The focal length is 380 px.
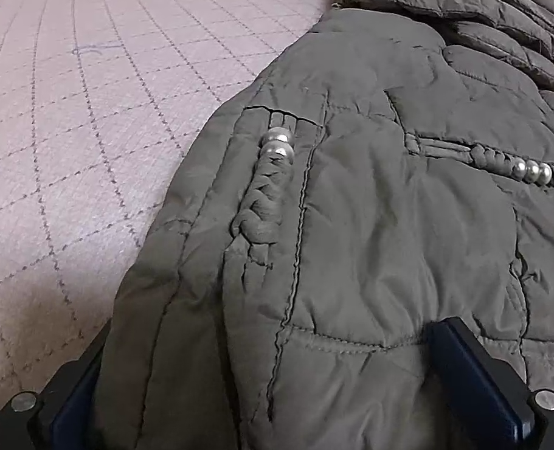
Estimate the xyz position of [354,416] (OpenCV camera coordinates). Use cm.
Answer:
(2.0, 4.9, 8.6)

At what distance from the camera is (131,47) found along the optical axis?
0.768 feet

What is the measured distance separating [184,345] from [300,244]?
0.043 meters

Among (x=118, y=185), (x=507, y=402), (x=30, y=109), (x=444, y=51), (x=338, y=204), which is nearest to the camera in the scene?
(x=507, y=402)

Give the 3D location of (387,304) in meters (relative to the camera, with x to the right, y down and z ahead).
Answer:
(0.031, 0.023, 0.103)

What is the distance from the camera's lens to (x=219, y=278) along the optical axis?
0.097m

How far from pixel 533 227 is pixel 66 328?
0.185 m

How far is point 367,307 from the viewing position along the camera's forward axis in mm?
101

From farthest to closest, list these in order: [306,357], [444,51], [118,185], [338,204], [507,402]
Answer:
[444,51]
[118,185]
[338,204]
[306,357]
[507,402]

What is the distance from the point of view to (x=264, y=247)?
0.343 ft

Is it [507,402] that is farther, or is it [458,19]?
[458,19]

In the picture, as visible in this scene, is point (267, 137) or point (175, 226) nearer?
point (175, 226)

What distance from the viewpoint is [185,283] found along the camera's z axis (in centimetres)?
9.5

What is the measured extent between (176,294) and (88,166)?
3.77 inches

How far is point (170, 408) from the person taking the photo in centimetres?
8.0

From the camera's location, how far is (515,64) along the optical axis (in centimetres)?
25.6

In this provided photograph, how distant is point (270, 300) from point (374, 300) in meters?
0.030

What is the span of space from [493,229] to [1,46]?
0.373 meters

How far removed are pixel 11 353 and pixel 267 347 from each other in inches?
3.77

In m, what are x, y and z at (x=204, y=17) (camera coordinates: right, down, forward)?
(-0.064, -0.178, 0.285)

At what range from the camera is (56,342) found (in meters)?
0.110

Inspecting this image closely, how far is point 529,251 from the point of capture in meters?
0.122

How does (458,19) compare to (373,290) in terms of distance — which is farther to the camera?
(458,19)
